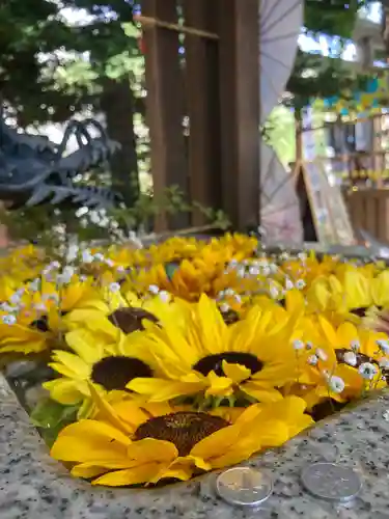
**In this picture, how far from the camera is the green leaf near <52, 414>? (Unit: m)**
0.404

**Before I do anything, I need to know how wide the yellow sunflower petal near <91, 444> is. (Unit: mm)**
15

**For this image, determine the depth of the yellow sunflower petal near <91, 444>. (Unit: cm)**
34.3

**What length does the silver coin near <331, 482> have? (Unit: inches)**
0.8

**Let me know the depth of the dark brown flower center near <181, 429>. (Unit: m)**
0.353

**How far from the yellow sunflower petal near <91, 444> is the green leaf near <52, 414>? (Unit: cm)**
6.6

